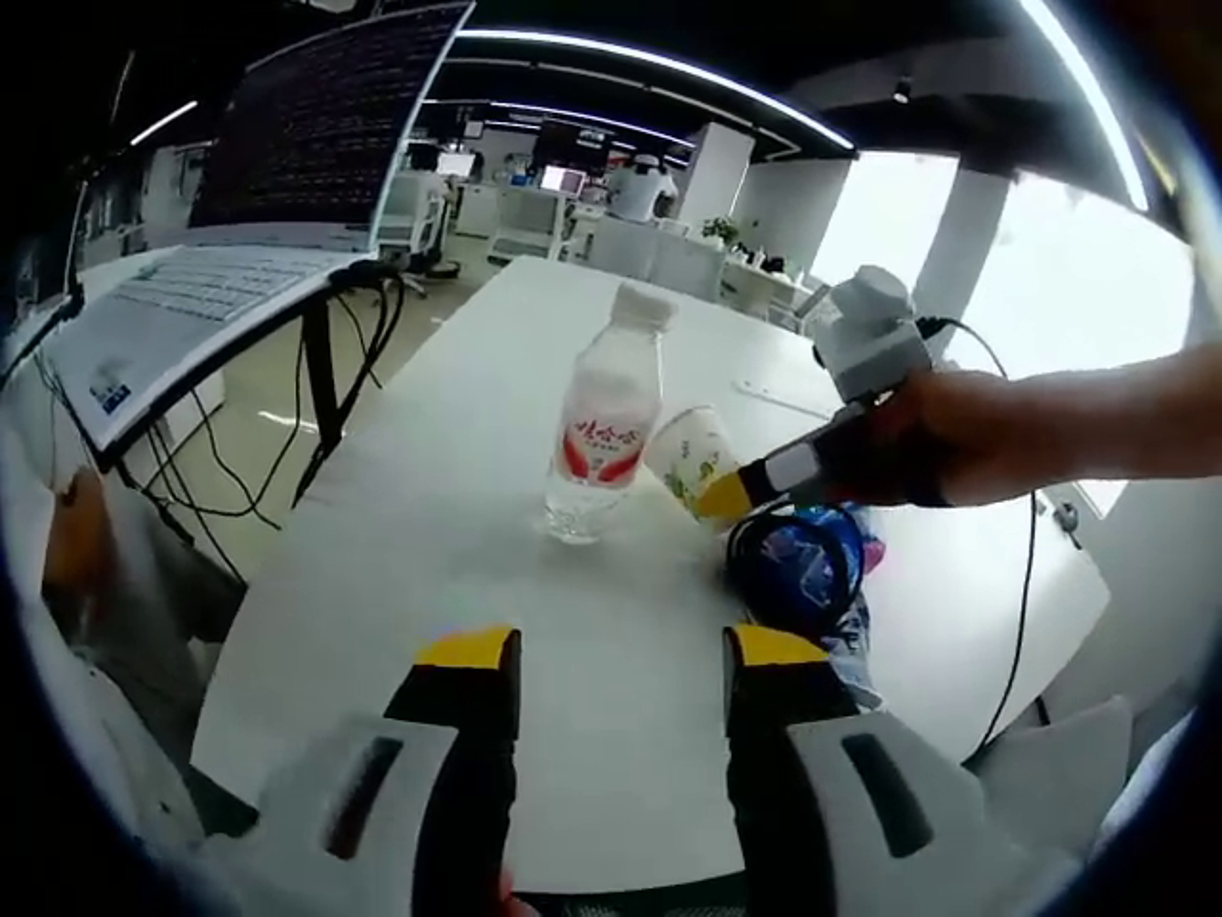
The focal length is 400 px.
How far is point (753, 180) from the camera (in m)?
5.339
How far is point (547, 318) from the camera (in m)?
0.623
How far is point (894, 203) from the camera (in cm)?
269.0
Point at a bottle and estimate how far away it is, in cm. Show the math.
Location: (613, 402)
Edge pixels: (563, 402), (651, 429)
Span in the image = √((651 − 563)² + (429 − 402)²) = 92 px
Real span ≈ 5.1 cm
Depth = focal length × real span ÷ span in the image = 400 × 5.1 ÷ 92 = 22.2 cm
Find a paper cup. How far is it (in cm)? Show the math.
Location: (690, 453)
Edge pixels: (667, 485), (725, 432)
Span in the image = √((725 − 667)² + (485 − 432)²) = 79 px
Real span ≈ 5.7 cm
Depth = focal length × real span ÷ span in the image = 400 × 5.7 ÷ 79 = 28.9 cm
